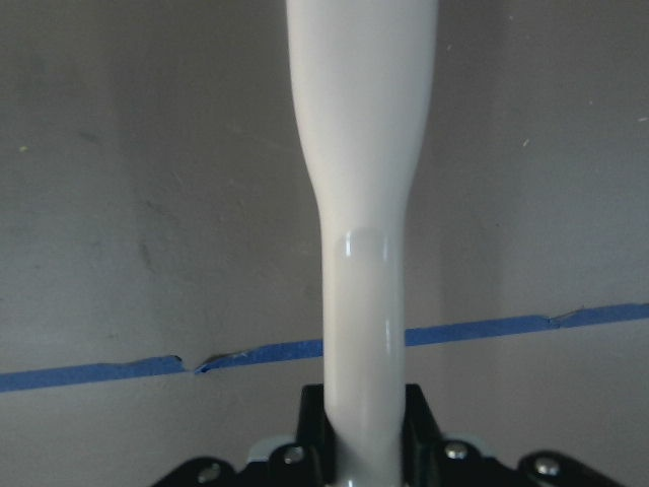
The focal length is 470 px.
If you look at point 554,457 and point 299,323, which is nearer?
point 554,457

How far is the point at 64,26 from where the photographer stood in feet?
0.640

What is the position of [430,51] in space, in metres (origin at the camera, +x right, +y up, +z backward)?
(0.030, 0.056, -0.137)

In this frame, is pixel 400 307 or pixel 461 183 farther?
pixel 461 183

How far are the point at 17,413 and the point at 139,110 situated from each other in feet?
0.540

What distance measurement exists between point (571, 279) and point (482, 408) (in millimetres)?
84

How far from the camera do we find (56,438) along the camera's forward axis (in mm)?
241

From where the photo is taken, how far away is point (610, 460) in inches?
10.86

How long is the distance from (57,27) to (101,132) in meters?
0.045

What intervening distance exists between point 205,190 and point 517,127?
14.9cm

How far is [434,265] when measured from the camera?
0.773ft

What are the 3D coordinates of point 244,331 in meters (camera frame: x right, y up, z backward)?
(-0.041, -0.043, -0.236)

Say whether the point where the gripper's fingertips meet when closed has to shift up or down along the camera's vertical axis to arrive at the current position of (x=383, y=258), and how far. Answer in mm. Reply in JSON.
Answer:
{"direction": "up", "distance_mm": 54}

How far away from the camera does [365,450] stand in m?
0.133

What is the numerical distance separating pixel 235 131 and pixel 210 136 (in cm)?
1.2

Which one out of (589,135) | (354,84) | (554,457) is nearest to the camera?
(554,457)

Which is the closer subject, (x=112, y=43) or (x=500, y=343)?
(x=112, y=43)

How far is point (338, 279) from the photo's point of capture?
136 millimetres

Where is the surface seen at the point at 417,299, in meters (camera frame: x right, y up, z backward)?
(0.046, -0.028, -0.239)

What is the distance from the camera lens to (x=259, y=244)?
0.225 metres

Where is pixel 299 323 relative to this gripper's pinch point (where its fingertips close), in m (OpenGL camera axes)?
(-0.026, 0.018, -0.077)

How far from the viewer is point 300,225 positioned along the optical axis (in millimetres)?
225

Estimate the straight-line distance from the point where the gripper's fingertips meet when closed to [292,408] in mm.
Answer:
98

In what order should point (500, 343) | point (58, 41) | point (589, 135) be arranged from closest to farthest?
point (58, 41) → point (589, 135) → point (500, 343)

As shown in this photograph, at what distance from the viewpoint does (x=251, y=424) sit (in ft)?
0.817

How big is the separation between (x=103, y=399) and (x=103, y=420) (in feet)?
0.040

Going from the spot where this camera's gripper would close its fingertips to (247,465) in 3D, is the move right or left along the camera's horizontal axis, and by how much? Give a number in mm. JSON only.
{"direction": "left", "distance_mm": 31}
